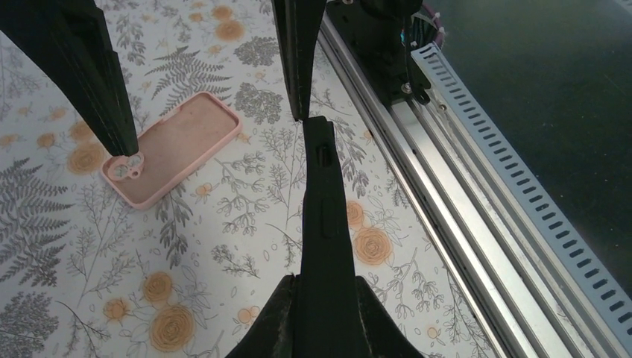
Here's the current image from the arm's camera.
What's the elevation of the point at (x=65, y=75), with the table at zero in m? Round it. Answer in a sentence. Relative to the table, the height of the point at (x=65, y=75) is 0.23m.
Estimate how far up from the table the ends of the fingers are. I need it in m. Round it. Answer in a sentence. To bring its tips level with the table, the hand must descend 0.22m.
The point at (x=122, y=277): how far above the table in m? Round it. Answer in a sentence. The point at (x=122, y=277) is 0.00m above the table.
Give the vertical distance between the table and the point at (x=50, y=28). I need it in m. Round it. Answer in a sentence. Measured up from the table, the point at (x=50, y=28) is at 0.25m.
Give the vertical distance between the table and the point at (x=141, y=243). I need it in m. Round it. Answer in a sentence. Measured up from the table, the point at (x=141, y=243) is at 0.00m.
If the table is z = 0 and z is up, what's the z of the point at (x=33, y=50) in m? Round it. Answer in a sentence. Relative to the table, the height of the point at (x=33, y=50) is 0.24m.
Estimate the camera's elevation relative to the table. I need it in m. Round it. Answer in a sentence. The camera is 0.32m above the table.
